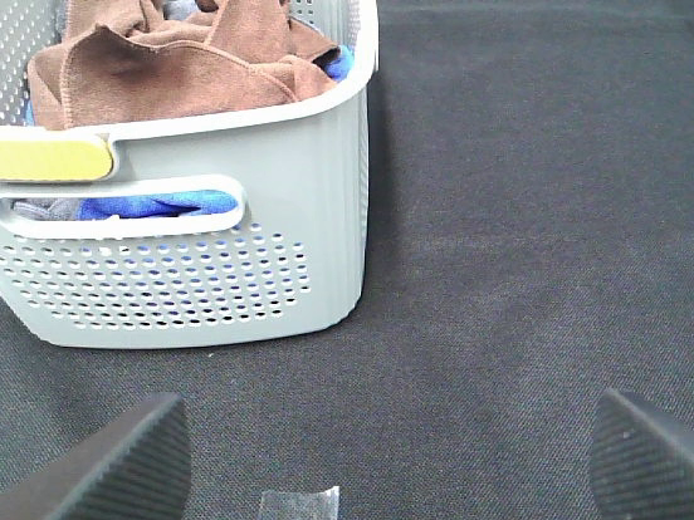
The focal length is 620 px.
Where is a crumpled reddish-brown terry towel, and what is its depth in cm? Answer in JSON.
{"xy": [179, 57], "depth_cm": 44.6}
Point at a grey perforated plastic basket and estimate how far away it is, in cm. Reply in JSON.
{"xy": [242, 269], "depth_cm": 36.0}
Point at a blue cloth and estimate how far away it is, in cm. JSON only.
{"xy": [154, 205], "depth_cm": 33.5}
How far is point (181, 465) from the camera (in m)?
0.116
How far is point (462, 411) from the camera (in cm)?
39.5
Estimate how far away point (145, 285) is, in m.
0.362
